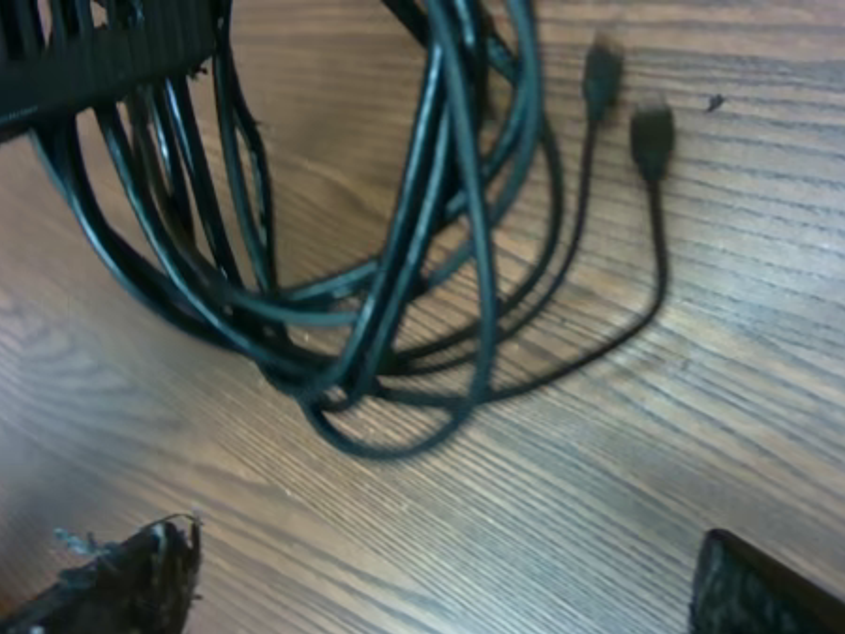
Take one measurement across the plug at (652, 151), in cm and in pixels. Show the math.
Real span ≈ 3.0 cm
Edges: (652, 107), (652, 181)
Span in the image = 181 - 107 = 74 px
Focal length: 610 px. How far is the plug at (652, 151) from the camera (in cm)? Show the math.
Depth = focal length × real span / span in the image = 610 × 3.0 / 74 = 24.7 cm
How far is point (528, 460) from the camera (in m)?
0.26
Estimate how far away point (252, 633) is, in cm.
32.0
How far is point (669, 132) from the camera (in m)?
0.24
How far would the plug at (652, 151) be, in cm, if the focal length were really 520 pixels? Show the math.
Depth = focal length × real span / span in the image = 520 × 3.0 / 74 = 21.1 cm
